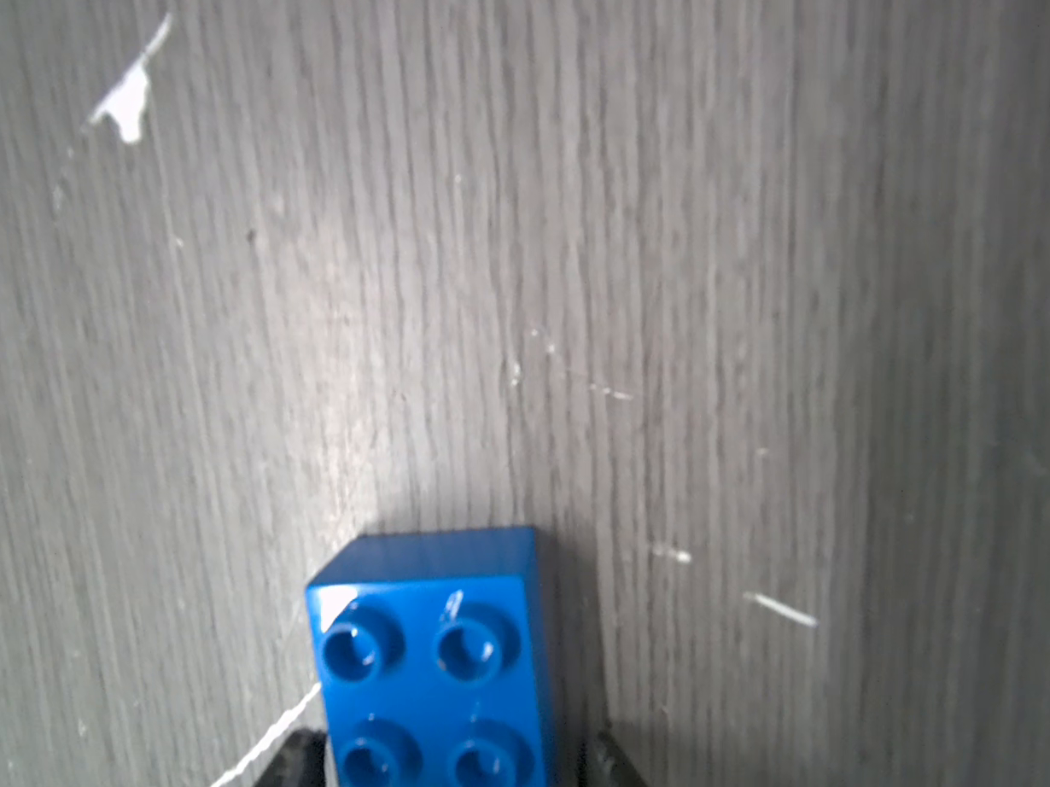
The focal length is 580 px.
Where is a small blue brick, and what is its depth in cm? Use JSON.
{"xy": [427, 618], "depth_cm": 7.6}
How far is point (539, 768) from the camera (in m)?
0.08
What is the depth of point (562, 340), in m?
0.08
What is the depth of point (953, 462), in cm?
7.5
